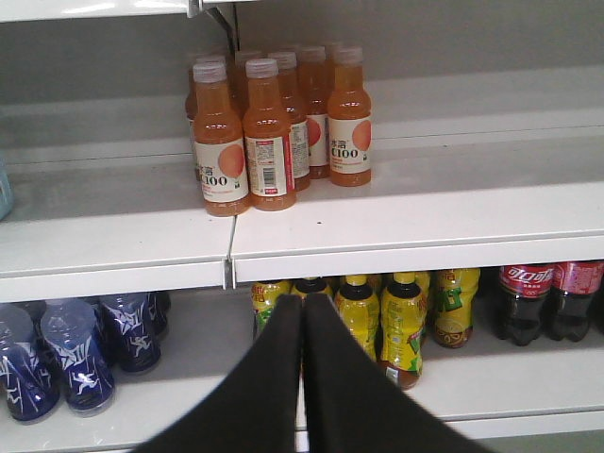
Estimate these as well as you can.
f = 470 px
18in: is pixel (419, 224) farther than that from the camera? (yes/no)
Yes

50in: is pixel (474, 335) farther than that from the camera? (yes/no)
No

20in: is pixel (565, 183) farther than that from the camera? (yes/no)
Yes

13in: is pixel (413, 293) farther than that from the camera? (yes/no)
Yes

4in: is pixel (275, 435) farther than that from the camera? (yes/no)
No

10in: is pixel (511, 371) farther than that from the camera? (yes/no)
Yes

